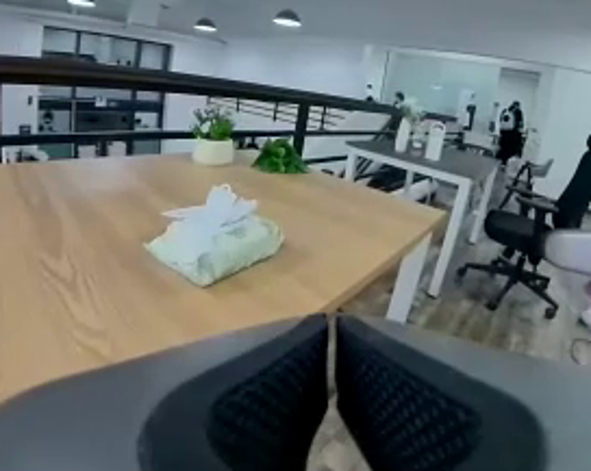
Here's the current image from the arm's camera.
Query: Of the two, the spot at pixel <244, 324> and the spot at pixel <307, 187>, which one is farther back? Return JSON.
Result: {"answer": "spot at pixel <307, 187>"}
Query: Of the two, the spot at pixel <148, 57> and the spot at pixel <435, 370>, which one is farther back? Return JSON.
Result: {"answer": "spot at pixel <148, 57>"}
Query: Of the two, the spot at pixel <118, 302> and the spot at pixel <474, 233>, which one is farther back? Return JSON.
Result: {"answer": "spot at pixel <474, 233>"}
